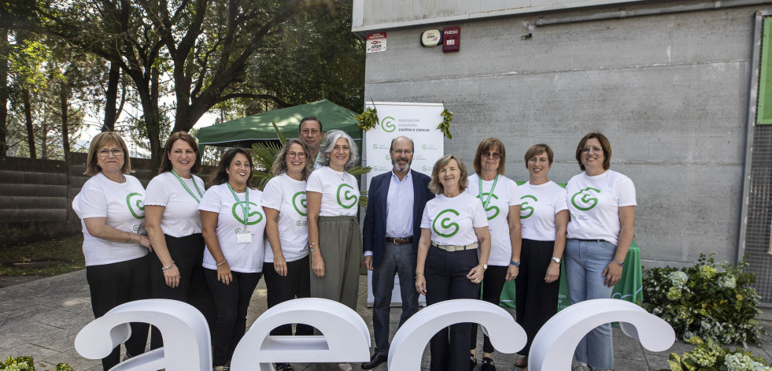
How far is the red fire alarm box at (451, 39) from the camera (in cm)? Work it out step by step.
Edges: (451, 26), (451, 52)
Actual span ≈ 33.1 cm
Span in the image = 52 − 26 = 26 px
Focal length ≈ 400 px
Distance = focal length × actual span ÷ span in the image = 400 × 33.1 ÷ 26 = 509.2 cm
